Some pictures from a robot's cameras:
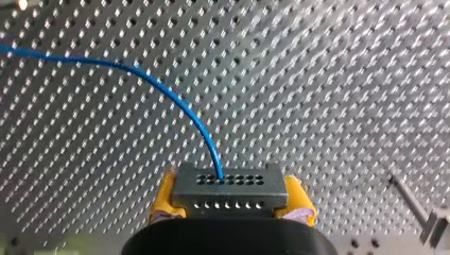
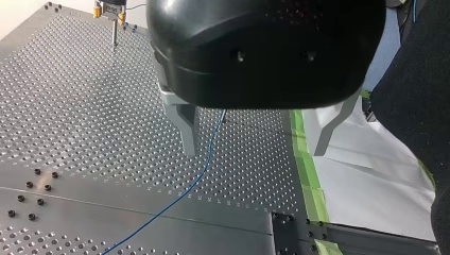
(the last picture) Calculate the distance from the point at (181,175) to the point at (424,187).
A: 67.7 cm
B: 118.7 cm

A

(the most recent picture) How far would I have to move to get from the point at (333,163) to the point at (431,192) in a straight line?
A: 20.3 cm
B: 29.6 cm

B

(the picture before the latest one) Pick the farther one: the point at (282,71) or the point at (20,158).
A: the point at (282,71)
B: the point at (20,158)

B

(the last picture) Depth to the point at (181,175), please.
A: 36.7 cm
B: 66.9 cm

B

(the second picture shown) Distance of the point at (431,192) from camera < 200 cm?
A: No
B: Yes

B

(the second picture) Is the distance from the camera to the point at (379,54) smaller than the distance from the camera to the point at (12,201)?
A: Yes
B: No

B

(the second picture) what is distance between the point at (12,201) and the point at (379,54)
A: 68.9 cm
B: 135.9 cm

B

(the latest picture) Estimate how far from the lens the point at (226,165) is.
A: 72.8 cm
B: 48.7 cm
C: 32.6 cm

A

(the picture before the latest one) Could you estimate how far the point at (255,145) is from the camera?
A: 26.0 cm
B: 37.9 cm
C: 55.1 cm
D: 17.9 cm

B

